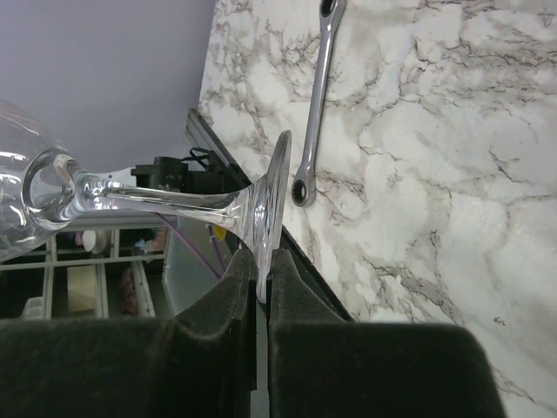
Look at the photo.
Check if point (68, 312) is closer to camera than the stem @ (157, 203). no
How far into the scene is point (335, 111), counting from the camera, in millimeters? around 358 millimeters
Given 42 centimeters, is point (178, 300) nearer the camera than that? no
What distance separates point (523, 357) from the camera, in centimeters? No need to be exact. around 21 centimeters
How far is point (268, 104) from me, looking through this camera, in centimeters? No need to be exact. around 48 centimeters
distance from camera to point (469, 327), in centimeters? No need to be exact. around 24 centimeters
